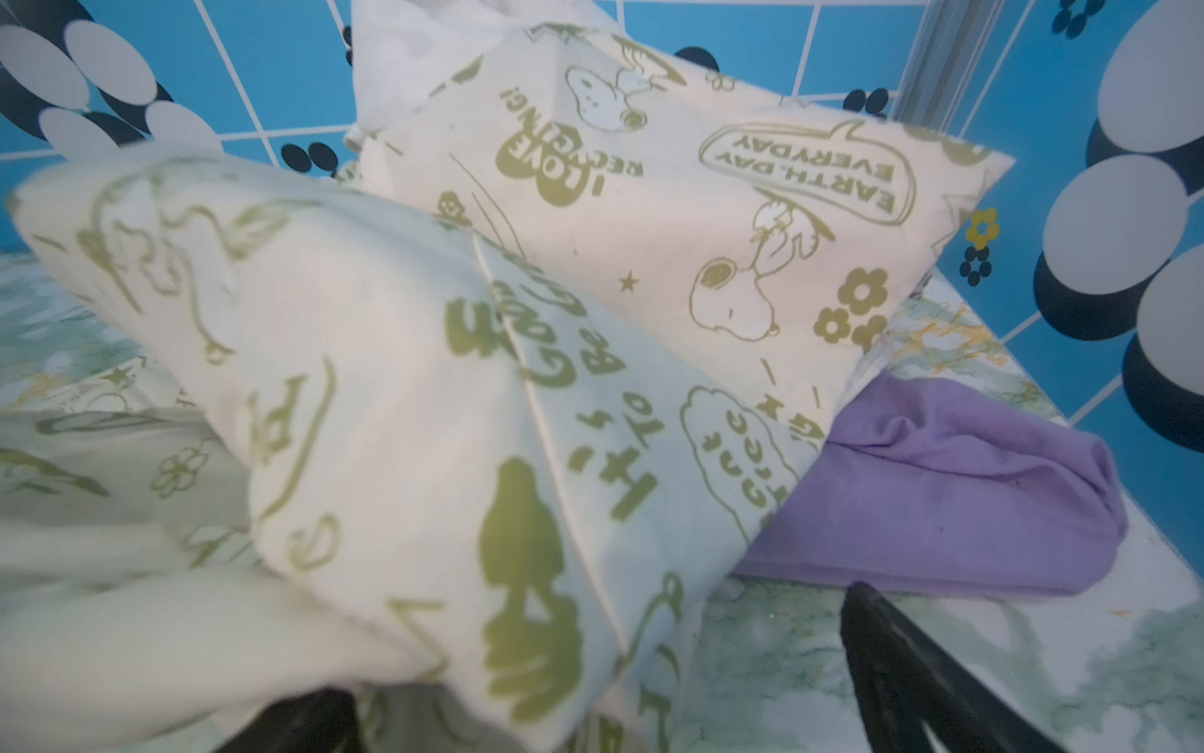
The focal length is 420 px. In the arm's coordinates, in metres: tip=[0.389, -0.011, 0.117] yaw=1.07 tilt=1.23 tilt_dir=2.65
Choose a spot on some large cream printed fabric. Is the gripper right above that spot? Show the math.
Large cream printed fabric: pixel (750, 218)
Going straight down, the gripper lands at: (634, 689)
Gap right in the image ≈ 0.044 m
Gap up in the image ≈ 0.106 m
Image right, in the arm's axes = (cos(yaw), sin(yaw)) = (cos(1.07), sin(1.07)) = (0.480, 0.877)
Image up, in the arm's axes = (-sin(yaw), cos(yaw)) = (-0.877, 0.480)
Move = gap right * image right + gap up * image up = 0.044 * (0.480, 0.877) + 0.106 * (-0.877, 0.480) = (-0.072, 0.089) m
Target = tip + move = (0.389, -0.011) + (-0.072, 0.089) = (0.317, 0.078) m
Length of the move = sqrt((-0.072)^2 + 0.089^2) = 0.114 m
Lined up (within 0.02 m)? 0.114 >= 0.02, so no
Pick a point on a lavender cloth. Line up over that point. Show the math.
Lavender cloth: pixel (950, 495)
Going straight down, the gripper lands at: (634, 689)
Gap right in the image ≈ 0.137 m
Gap up in the image ≈ 0.057 m
Image right, in the arm's axes = (cos(yaw), sin(yaw)) = (cos(1.07), sin(1.07)) = (0.480, 0.877)
Image up, in the arm's axes = (-sin(yaw), cos(yaw)) = (-0.877, 0.480)
Move = gap right * image right + gap up * image up = 0.137 * (0.480, 0.877) + 0.057 * (-0.877, 0.480) = (0.016, 0.148) m
Target = tip + move = (0.389, -0.011) + (0.016, 0.148) = (0.405, 0.137) m
Length of the move = sqrt(0.016^2 + 0.148^2) = 0.149 m
Lined up before the move (within 0.02 m)? 0.149 >= 0.02, so no
